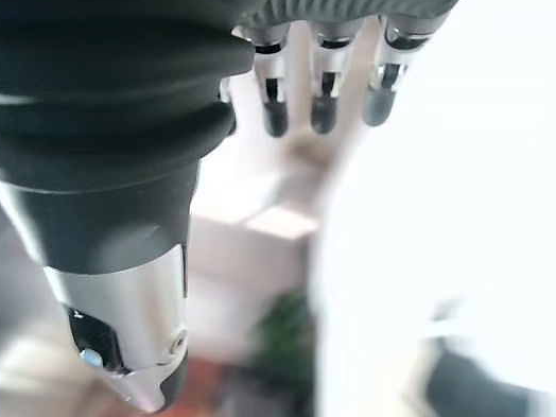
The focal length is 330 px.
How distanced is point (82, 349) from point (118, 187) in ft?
0.158

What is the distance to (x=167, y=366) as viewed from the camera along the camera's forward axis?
3.39 inches

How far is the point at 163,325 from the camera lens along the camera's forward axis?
8.0cm

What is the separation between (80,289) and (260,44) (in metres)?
0.115

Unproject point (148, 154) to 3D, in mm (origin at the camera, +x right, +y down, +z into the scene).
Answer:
(-21, -9, 55)

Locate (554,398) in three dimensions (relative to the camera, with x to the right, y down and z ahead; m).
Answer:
(0.279, 0.192, 0.336)

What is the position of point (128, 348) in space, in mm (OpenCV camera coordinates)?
(-35, 33, 78)

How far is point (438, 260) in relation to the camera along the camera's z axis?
562 millimetres

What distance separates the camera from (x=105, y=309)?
2.82 inches

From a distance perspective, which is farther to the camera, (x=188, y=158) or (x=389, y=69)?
(x=389, y=69)

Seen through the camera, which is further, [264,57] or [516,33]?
[516,33]

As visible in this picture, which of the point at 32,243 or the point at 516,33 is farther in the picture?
the point at 516,33

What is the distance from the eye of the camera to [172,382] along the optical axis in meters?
0.090

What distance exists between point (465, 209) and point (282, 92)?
1.523 ft

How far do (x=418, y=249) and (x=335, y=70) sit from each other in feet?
1.790

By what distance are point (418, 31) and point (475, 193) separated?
46.5 cm

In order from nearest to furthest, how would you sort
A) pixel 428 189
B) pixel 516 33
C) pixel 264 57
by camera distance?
1. pixel 264 57
2. pixel 516 33
3. pixel 428 189

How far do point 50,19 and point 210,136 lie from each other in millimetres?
28

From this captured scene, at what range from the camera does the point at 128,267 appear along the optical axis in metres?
0.068

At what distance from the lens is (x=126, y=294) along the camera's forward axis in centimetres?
7.0

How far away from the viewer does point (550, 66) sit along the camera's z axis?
42.5 centimetres

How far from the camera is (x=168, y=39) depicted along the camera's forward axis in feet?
0.161

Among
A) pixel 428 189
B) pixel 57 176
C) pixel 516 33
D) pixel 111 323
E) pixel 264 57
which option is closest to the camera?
pixel 57 176
